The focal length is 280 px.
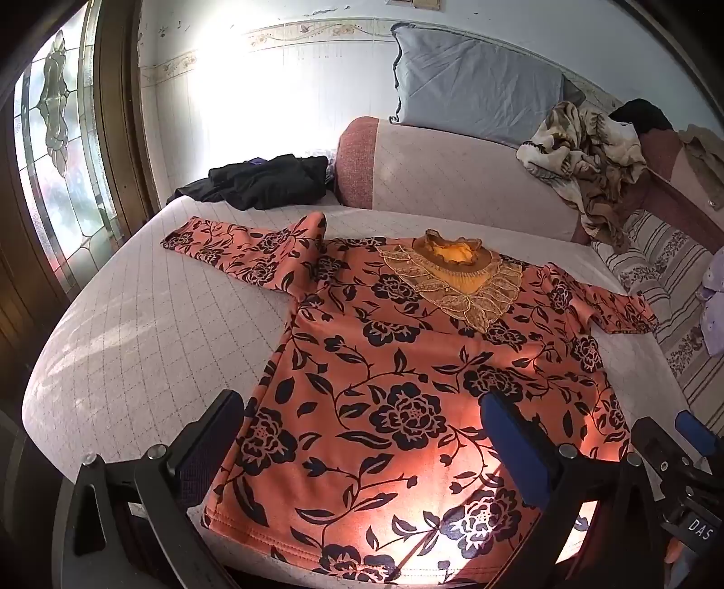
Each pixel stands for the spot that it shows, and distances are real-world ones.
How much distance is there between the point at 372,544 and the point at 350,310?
0.906ft

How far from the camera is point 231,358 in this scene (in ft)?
0.98

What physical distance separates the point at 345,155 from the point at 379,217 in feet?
0.68

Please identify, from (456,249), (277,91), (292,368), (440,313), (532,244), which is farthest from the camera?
(277,91)

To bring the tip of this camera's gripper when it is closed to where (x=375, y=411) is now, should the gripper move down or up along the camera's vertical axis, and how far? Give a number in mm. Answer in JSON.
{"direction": "down", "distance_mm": 65}

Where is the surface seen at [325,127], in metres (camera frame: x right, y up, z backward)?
(-0.123, 0.624, -0.794)

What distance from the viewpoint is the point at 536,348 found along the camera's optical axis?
31.2 centimetres

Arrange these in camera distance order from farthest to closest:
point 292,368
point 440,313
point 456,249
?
point 456,249 → point 440,313 → point 292,368

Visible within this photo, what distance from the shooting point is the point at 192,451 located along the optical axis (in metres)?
0.06

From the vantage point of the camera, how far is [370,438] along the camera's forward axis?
0.24 metres

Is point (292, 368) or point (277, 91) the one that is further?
point (277, 91)

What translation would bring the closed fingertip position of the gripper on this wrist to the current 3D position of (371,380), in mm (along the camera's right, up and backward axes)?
(11, -38, -153)

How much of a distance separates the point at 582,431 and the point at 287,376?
35.4cm

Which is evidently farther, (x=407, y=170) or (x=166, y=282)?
(x=407, y=170)

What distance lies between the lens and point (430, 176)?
0.62 meters

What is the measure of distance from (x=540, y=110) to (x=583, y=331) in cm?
71.5

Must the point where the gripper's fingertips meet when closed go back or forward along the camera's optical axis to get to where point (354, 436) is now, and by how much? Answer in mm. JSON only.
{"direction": "forward", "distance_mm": 110}

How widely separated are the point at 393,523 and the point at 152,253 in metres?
0.63

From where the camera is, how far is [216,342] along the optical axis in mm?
315

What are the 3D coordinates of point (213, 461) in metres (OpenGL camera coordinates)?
(-0.048, -0.049, -0.072)

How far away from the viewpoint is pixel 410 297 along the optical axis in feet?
1.30

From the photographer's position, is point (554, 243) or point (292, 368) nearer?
point (292, 368)

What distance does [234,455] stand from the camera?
21.2cm

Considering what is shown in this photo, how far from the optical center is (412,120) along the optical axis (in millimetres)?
643

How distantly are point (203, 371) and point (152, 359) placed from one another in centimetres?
8.7

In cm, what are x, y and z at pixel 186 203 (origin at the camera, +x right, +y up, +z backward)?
(-48.1, 29.4, -61.6)

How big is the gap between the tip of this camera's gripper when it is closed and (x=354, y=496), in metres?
0.14
